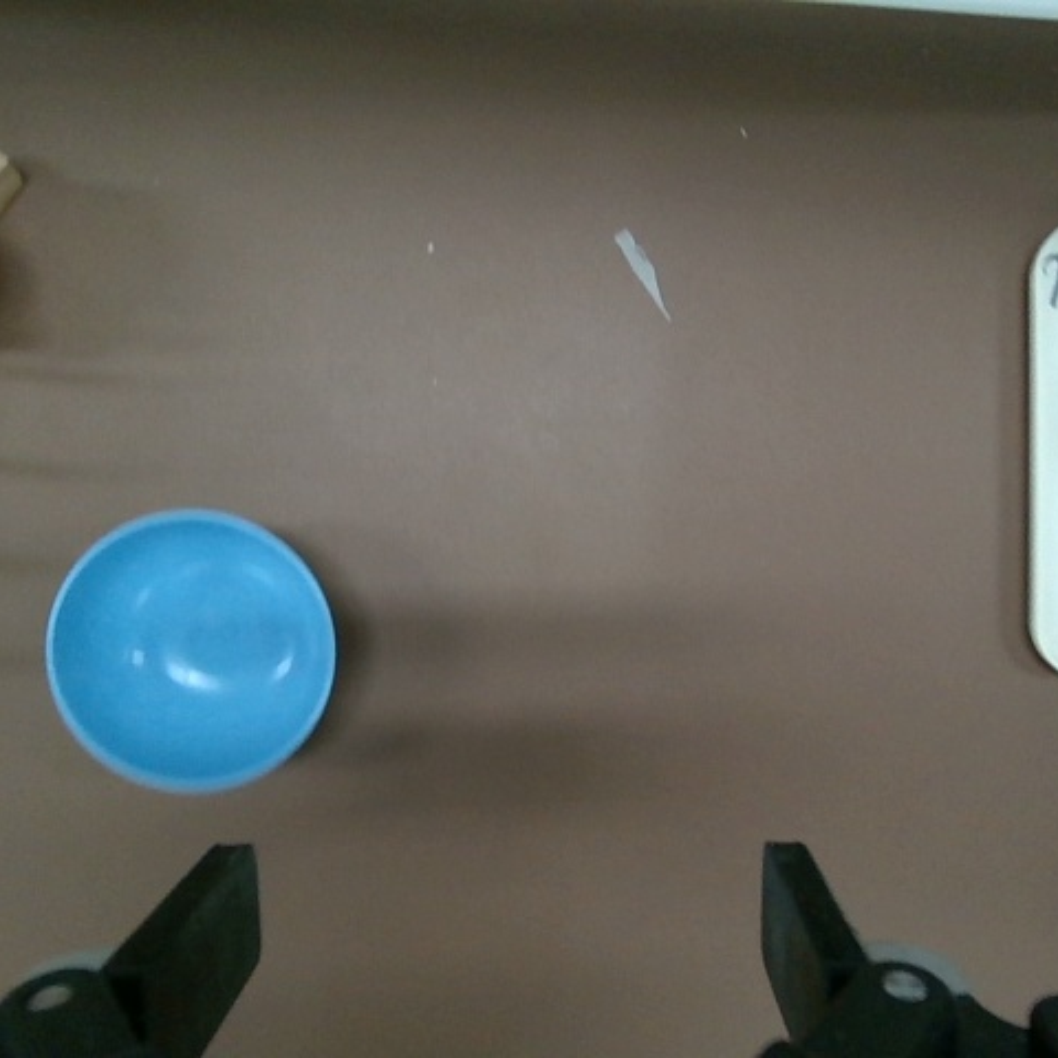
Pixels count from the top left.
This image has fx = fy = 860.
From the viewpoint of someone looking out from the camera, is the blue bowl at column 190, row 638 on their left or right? left
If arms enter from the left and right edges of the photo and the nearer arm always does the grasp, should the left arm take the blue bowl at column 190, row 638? yes
